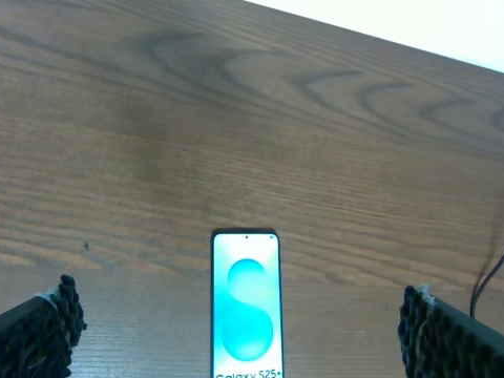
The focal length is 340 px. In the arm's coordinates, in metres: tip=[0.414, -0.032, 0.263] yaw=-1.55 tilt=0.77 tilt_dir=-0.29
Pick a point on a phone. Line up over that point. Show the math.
Phone: pixel (247, 318)
Spot straight below the gripper: (166, 288)
Offset right in the picture ≈ 0.082 m
Offset up in the picture ≈ -0.030 m
Picture right, in the arm's axes = (cos(yaw), sin(yaw)) = (cos(-1.55), sin(-1.55)) = (0.021, -1.000)
Picture up, in the arm's axes = (-sin(yaw), cos(yaw)) = (1.000, 0.021)
Move = offset right × picture right + offset up × picture up = 0.082 × (0.021, -1.000) + (-0.030) × (1.000, 0.021) = (-0.028, -0.083) m
Goal = tip + move = (0.414, -0.032) + (-0.028, -0.083) = (0.386, -0.115) m
Distance to move = √((-0.028)² + (-0.083)²) = 0.088 m
Lined up to begin with (within 0.02 m)? 0.088 ≥ 0.02, so no
